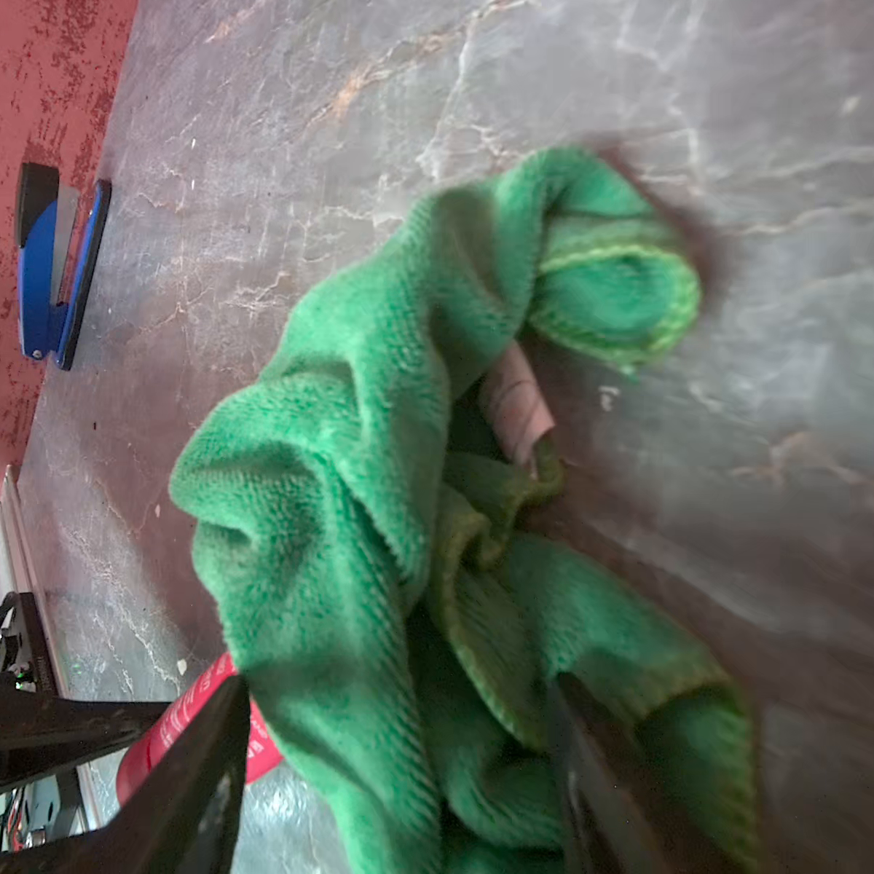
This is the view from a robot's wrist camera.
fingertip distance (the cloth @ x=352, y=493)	1.6 in.
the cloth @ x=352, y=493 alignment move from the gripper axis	Left 0.4 in and up 1.5 in.
